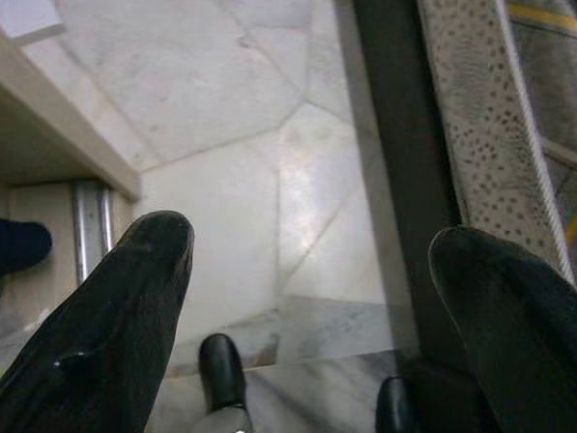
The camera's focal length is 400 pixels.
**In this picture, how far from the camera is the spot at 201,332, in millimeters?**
Roughly 700 millimeters

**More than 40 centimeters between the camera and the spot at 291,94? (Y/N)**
Y

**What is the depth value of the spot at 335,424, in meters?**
Roughly 0.70 meters

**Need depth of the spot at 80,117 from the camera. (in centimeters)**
Roughly 45 centimeters

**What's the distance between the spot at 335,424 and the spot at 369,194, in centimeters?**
Roughly 43 centimeters

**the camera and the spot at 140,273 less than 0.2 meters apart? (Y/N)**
Y

